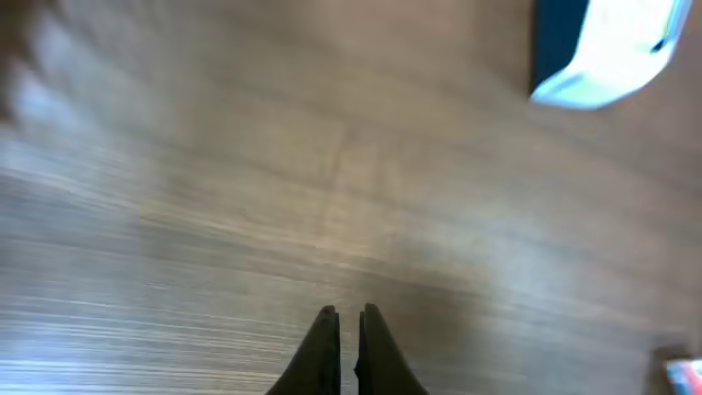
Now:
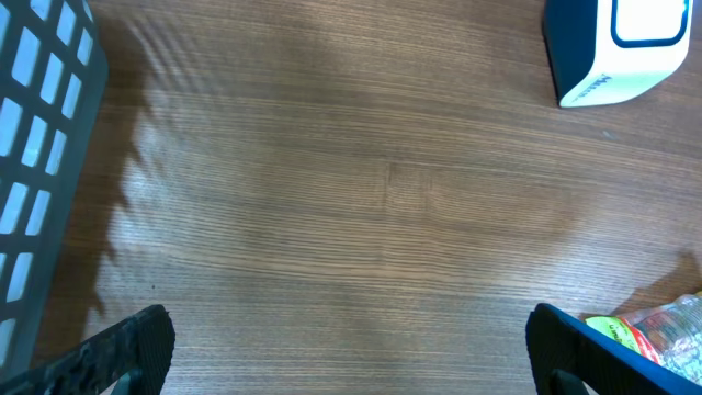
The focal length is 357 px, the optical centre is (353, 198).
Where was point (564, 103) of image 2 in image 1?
[537, 94]
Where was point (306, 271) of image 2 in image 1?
[234, 232]
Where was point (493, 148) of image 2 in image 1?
[458, 130]
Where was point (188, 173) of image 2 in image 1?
[103, 97]
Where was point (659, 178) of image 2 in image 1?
[608, 188]
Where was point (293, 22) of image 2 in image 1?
out of view
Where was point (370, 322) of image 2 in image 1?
[298, 296]
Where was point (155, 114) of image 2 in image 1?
[66, 15]
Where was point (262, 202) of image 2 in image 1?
[193, 146]
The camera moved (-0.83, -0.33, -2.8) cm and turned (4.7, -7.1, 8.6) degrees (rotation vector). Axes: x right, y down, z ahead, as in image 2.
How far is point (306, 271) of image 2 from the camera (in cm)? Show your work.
Match in image 1: (234, 232)
Lens distortion: small
With the camera's turn undone = (234, 232) rotated by (-4.7, 7.1, -8.6) degrees = (288, 274)
Parallax in x = 288 - 306 = -18 px
Pixels from centre = 288 - 353 = -65 px
Depth = (focal length · move right - pixels from centre · move ahead) / parallax = (357 · (-0.83) - (-65) · (-2.8)) / (-18) = (-296.31 - 182) / (-18) = -478.31 / (-18) = 26.6 cm
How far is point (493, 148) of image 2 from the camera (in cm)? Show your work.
Match in image 1: (458, 130)
Lens distortion: small
With the camera's turn undone = (458, 130) rotated by (-4.7, 7.1, -8.6) degrees = (496, 139)
Parallax in y = 139 - 148 = -9 px, too small to triangulate
Depth ≈ 31.6 cm
